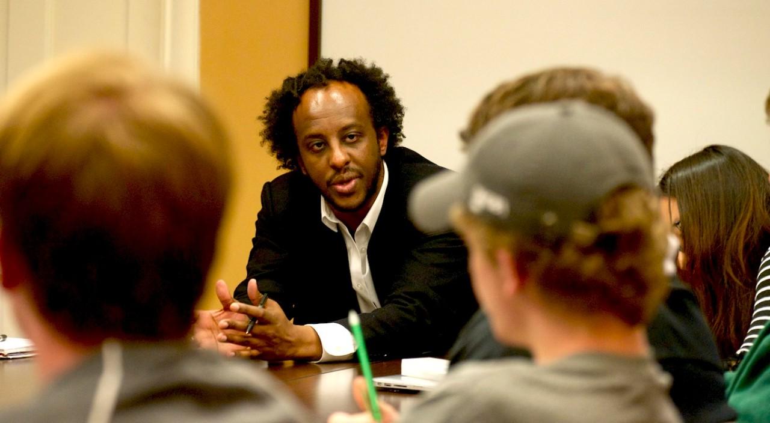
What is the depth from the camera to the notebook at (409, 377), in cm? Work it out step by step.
Edges: (374, 377), (443, 377)
Real size across the view ≈ 10.2 cm
Size in the image = 443 - 374 = 69 px
Focal length ≈ 2530 px
Depth = focal length × real size / size in the image = 2530 × 10.2 / 69 = 374.0 cm
